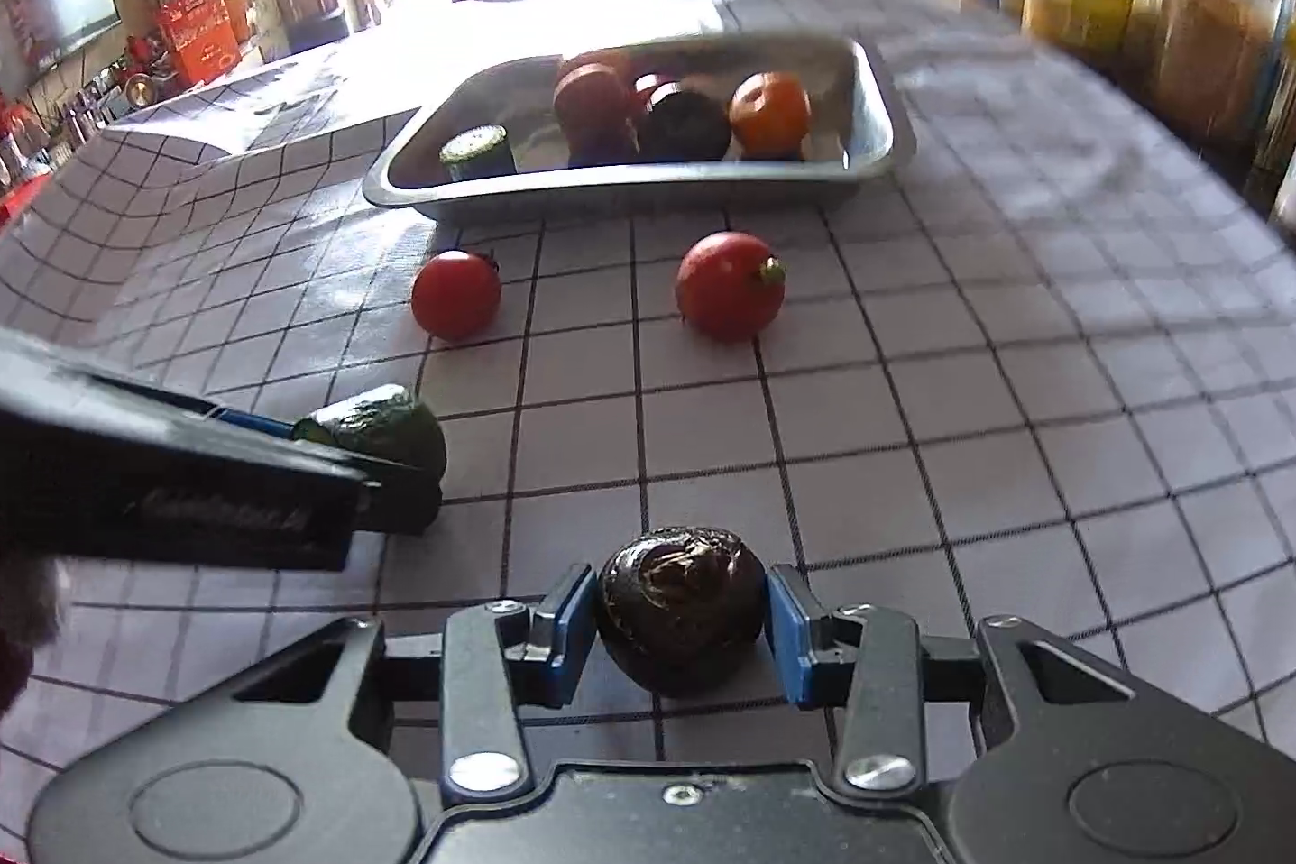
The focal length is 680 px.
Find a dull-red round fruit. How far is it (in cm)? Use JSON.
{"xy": [731, 277], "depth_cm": 20.6}
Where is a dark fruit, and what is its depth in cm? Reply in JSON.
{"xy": [686, 126], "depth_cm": 29.1}
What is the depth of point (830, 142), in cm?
31.2
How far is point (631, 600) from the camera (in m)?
0.13
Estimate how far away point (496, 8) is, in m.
0.58
